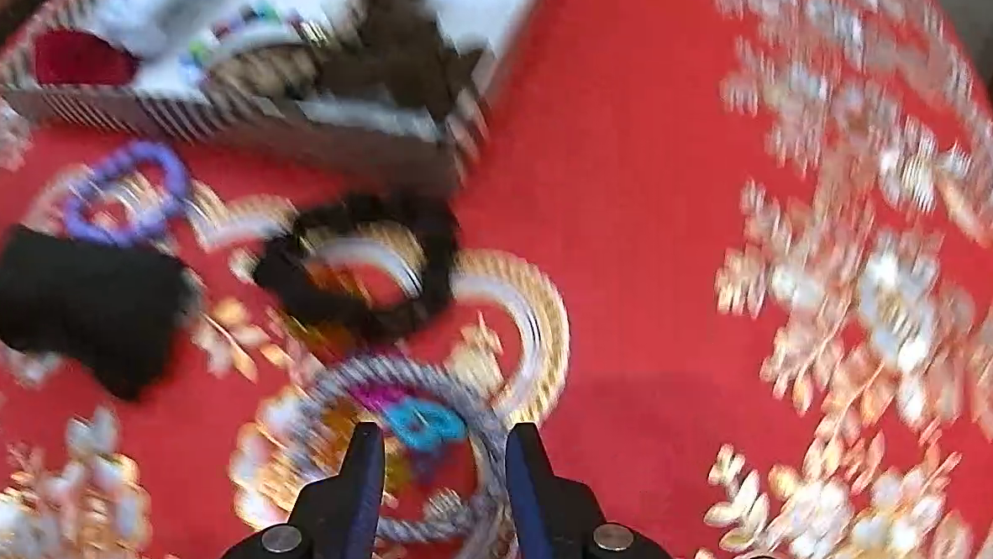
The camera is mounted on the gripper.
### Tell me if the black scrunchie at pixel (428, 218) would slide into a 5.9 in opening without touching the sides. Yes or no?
Yes

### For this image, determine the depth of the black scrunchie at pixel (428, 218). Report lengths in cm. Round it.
17 cm or so.

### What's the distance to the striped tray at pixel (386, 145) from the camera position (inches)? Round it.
Close to 6 in.

